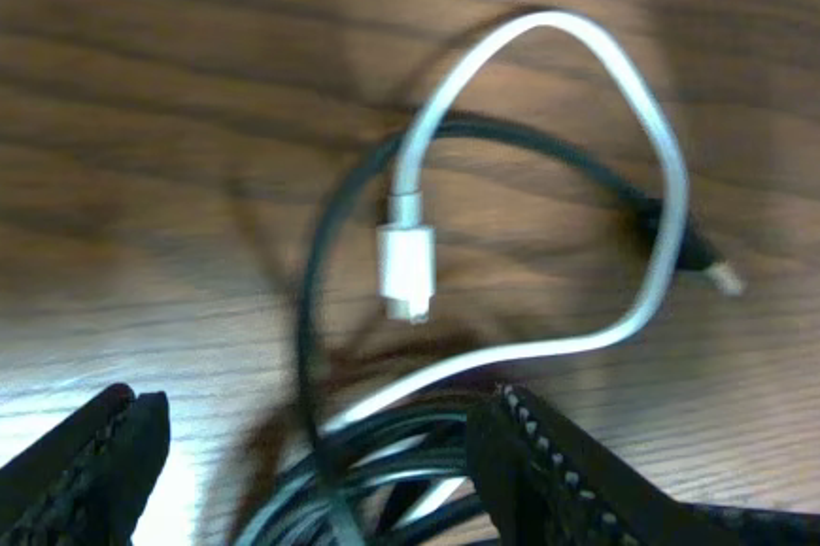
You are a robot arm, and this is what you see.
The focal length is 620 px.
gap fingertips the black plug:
14.0cm.
